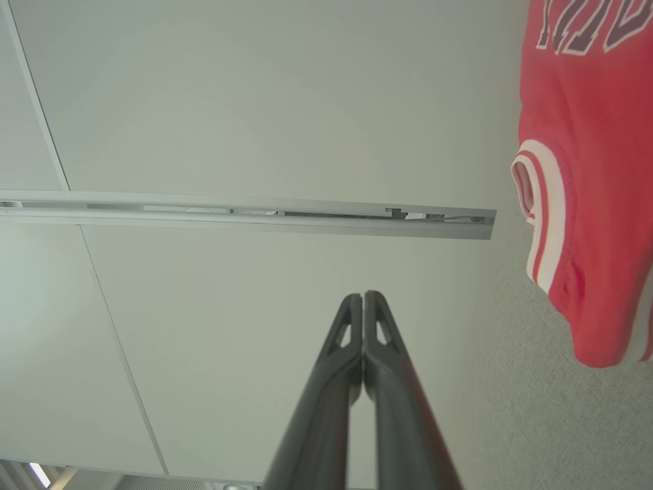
[request] What's nearer the camera in this picture, pixel 218,417 or pixel 243,282?
[reply] Pixel 243,282.
[request] What's nearer the camera in this picture, pixel 430,47 or pixel 72,118?
[reply] Pixel 430,47.
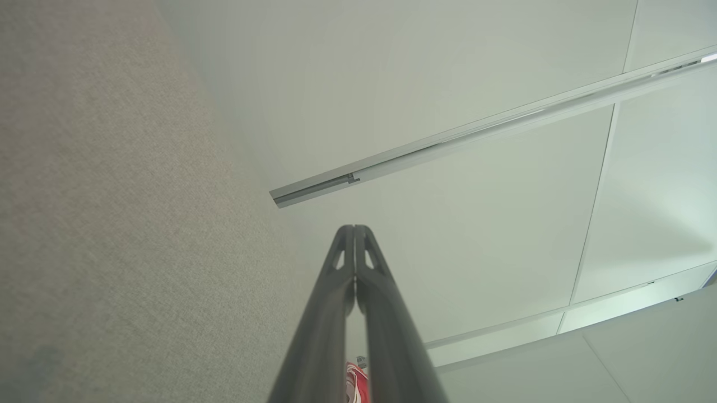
[request] What's nearer the camera in this picture, pixel 223,150 or pixel 191,201?
[reply] Pixel 191,201.
[request] What's nearer the camera in this picture, pixel 217,240 or pixel 63,249?
[reply] Pixel 63,249.
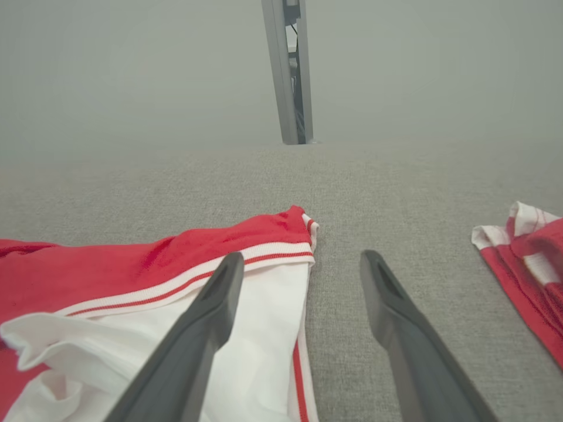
[request] What's nearer the camera in this picture, pixel 444,247 or pixel 244,387?
[reply] Pixel 244,387.
[request] What's nearer the camera in this picture, pixel 406,320 or pixel 531,351?
[reply] Pixel 406,320.
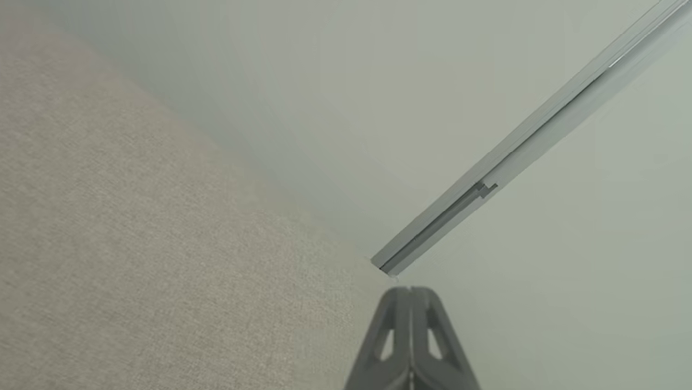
[request] What's nearer the camera in this picture, pixel 313,315 or pixel 192,352?
[reply] Pixel 192,352.
[request] What's nearer the camera in this picture, pixel 299,317 or pixel 179,371?
[reply] Pixel 179,371.
